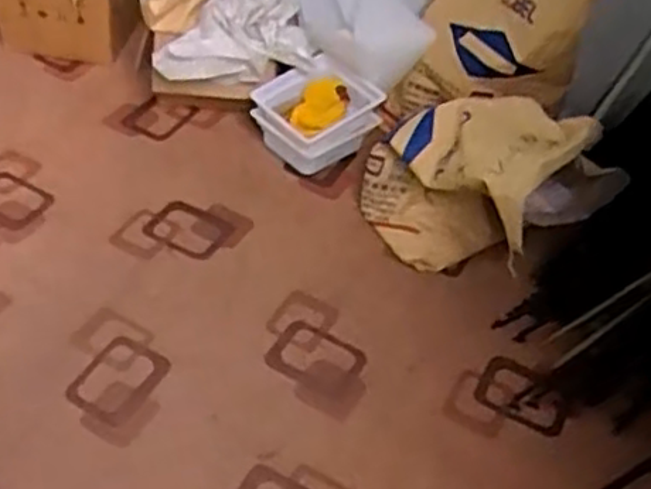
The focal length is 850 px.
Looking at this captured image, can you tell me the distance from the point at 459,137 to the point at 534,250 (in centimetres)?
30.8

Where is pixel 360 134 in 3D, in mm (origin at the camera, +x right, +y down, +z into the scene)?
(85, -269, 2107)

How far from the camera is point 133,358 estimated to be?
1.669 meters

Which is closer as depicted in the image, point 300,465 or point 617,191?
point 300,465

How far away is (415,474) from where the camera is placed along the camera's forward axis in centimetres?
152.8

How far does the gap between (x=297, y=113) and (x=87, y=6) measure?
70.5 cm

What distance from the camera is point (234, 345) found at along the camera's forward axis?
1.749m

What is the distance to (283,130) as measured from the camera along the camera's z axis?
2.106 m

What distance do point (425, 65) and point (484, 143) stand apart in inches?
13.65

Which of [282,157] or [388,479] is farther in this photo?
[282,157]

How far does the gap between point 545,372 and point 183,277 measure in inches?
31.08

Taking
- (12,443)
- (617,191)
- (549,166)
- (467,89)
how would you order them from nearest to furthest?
(12,443) → (549,166) → (617,191) → (467,89)

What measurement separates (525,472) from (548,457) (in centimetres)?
6.3

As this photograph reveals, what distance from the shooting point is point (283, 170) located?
2116 millimetres

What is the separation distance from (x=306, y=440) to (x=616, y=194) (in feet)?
2.765

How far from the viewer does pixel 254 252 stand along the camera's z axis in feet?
6.327

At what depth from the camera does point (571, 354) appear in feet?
5.692

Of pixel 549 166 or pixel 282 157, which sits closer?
pixel 549 166

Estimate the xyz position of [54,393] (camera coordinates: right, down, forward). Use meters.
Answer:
(-0.511, 0.282, 1.585)

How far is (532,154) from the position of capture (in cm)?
164.9

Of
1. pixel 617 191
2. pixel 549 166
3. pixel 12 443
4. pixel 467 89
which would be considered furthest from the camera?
pixel 467 89

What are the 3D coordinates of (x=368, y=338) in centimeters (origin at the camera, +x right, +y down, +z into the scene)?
(9.0, 19.6, 178.0)

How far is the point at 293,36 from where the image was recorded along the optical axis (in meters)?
2.139
